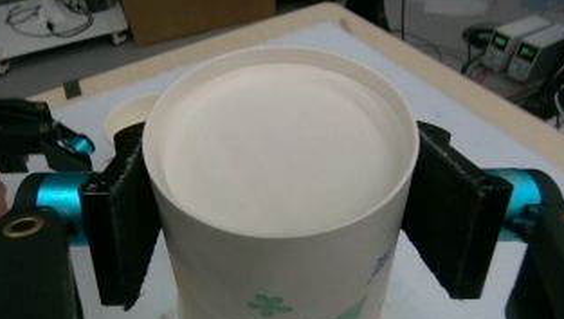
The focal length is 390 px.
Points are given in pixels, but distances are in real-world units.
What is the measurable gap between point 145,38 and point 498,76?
155.4 centimetres

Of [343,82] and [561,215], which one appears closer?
[561,215]

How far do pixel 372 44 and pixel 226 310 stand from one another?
543 mm

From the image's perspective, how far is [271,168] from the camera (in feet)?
0.28

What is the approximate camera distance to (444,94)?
460 millimetres

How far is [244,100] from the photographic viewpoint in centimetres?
9.9

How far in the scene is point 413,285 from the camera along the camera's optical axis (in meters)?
0.29

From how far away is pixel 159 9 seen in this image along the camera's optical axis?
1.80 metres

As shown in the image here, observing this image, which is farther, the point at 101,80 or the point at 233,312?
the point at 101,80

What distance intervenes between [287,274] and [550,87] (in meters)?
1.60

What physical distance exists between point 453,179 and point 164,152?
62mm

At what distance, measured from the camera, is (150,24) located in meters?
1.83

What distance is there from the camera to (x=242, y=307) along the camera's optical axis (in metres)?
0.08

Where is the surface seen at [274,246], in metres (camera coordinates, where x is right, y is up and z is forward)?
(-0.001, -0.016, 0.070)

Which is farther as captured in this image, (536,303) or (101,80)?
(101,80)

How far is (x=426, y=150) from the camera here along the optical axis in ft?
0.30

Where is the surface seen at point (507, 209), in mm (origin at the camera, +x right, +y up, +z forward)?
(45, -10, 83)

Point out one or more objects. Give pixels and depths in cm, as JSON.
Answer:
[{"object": "top paper cup", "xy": [280, 215], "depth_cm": 7.7}]
